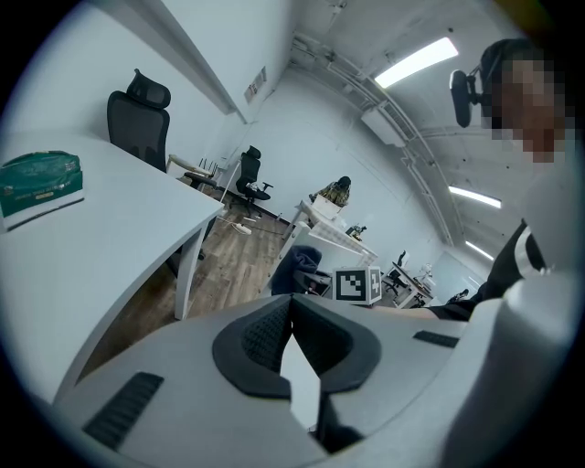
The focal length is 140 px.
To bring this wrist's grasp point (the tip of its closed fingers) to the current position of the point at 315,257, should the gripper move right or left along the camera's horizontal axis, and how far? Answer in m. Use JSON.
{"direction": "right", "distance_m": 0.057}

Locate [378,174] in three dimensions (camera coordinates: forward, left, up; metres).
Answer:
(2.814, -2.104, 1.347)

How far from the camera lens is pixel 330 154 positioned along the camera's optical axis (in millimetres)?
2570

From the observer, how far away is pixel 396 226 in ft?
11.23

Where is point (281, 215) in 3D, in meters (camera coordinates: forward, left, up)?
(2.971, 0.200, 0.337)

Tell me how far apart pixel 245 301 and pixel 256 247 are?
800mm

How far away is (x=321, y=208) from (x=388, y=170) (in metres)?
2.50

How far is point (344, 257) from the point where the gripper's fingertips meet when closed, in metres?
0.38

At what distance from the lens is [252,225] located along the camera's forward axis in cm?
213.7

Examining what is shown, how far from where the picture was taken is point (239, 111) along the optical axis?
1.56m

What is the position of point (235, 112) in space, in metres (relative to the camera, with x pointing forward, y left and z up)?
(1.637, 0.835, 1.799)

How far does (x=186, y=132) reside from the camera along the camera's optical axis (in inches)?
41.49

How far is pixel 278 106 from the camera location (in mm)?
2091

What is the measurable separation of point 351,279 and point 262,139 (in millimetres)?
2862

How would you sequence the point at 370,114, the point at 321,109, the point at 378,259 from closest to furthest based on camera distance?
the point at 370,114
the point at 321,109
the point at 378,259

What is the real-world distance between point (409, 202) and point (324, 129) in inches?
123.07

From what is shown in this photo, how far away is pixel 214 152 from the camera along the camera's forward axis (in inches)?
73.19

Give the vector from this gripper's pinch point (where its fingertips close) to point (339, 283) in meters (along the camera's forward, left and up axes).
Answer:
(0.117, -0.079, -0.041)

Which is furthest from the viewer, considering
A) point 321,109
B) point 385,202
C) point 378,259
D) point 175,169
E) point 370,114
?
point 378,259

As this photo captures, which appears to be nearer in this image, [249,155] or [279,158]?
[249,155]

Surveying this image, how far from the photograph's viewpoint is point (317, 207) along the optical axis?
5.967ft

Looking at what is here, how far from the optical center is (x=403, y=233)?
3.56 meters

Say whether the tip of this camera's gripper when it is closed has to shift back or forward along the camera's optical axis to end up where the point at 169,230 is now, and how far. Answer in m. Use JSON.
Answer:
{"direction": "forward", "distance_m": 0.091}

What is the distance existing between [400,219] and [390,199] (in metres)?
0.80

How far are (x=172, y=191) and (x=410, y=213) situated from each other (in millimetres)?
4979

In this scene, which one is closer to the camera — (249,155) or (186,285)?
(186,285)
